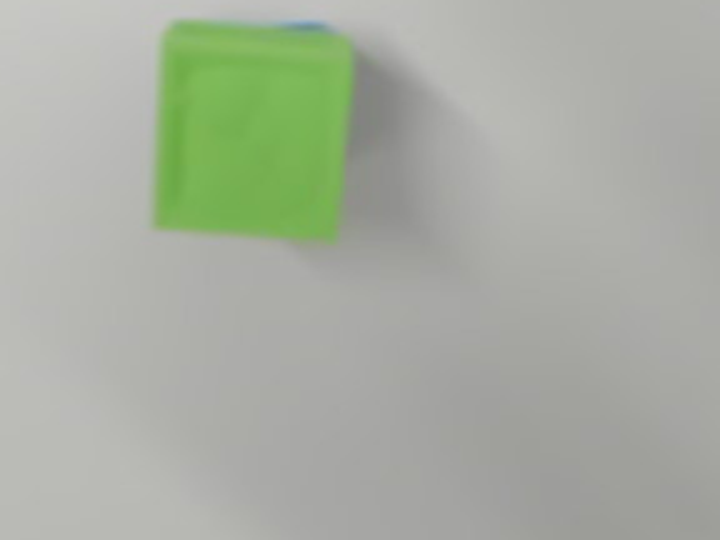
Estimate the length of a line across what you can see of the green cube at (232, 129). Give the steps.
Physical size ~ 5.2 cm
Edge pixels: (162, 126), (346, 135)
Size in the image = sqrt((346 - 162)**2 + (135 - 126)**2) = 184 px
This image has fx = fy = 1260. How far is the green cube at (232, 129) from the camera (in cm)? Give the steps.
Depth = focal length * physical size / size in the image = 1260 * 5.2 / 184 = 35.6 cm
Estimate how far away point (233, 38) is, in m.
0.363
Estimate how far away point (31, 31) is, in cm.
45.3
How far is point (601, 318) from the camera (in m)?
0.482
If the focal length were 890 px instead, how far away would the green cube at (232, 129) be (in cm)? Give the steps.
Depth = focal length * physical size / size in the image = 890 * 5.2 / 184 = 25.2 cm
